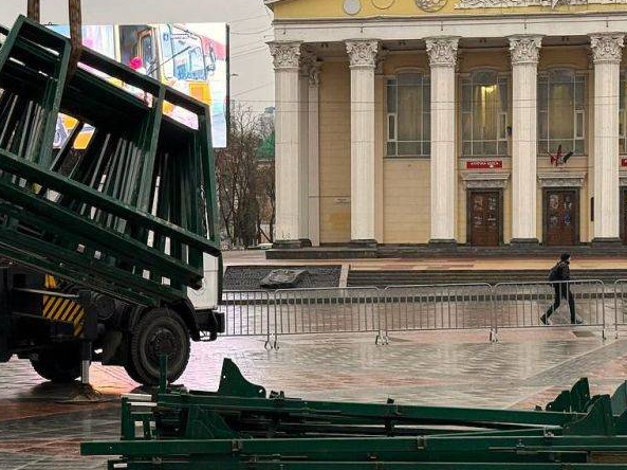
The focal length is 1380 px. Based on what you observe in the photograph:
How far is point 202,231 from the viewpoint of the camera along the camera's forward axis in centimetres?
1405

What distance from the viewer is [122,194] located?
1396 cm

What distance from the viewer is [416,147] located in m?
64.5

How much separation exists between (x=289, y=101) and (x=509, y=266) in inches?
569

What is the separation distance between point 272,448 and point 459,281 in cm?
3737

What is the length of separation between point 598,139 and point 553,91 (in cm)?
500

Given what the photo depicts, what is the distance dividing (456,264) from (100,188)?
40152 mm

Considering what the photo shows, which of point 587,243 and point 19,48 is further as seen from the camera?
point 587,243

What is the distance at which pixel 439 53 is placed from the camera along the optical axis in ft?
199

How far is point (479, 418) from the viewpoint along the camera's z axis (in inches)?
435

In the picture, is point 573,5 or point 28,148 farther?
point 573,5

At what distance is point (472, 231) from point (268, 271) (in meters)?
16.1

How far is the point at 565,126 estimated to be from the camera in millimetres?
64132

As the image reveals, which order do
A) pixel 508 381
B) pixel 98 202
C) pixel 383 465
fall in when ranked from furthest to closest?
pixel 508 381
pixel 98 202
pixel 383 465

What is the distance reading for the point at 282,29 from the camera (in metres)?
61.0

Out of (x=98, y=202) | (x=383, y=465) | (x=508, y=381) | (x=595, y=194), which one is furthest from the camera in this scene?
(x=595, y=194)

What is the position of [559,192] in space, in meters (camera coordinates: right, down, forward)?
(11.27, -1.95, 63.99)

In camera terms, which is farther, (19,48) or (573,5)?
(573,5)

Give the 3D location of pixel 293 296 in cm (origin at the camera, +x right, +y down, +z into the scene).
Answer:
(-40, 123, 2749)

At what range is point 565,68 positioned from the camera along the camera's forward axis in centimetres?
6441

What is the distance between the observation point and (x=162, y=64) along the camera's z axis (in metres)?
54.9

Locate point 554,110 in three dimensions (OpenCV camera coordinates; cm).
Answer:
(1107, -571, 6432)

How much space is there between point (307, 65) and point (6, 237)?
51375 mm
